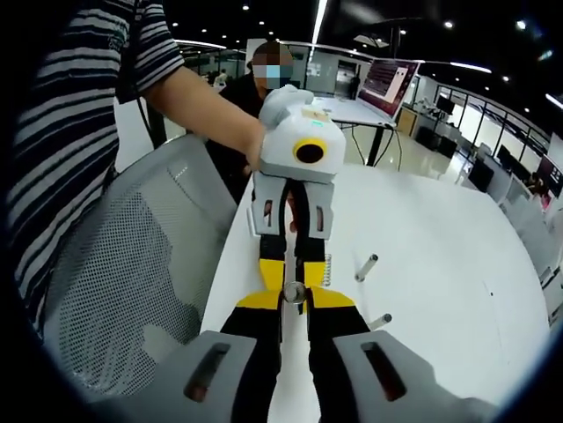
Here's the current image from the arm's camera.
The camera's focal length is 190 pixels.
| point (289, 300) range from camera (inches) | 5 |
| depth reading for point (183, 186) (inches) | 10 |
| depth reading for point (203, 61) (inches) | 153 |
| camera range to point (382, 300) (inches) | 9 |
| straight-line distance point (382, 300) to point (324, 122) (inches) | 10 |
